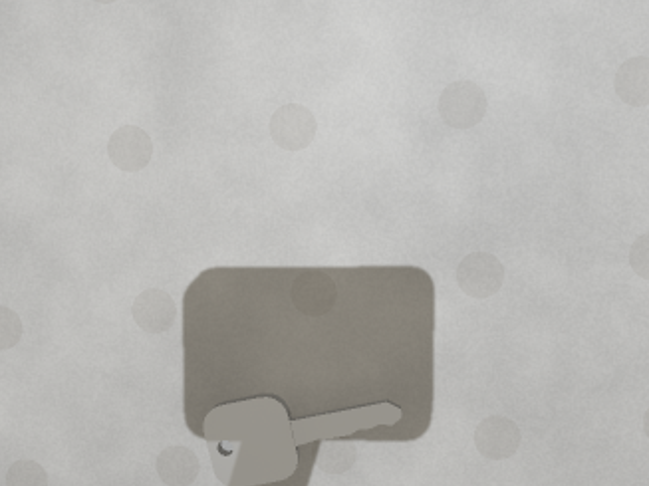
From where the picture was taken, the key at x=278, y=435 is about 169 millimetres away.
The camera is separated from point x=578, y=231 by 161 millimetres.
The camera sees point x=578, y=276 at a depth of 162 millimetres.
The direct distance between point x=122, y=54 and the key at x=278, y=435 works out to 101 millimetres.
The Euclidean distance from point x=235, y=147 to point x=32, y=149 measures 51 millimetres.
The camera sees point x=122, y=54 at a depth of 170 millimetres.
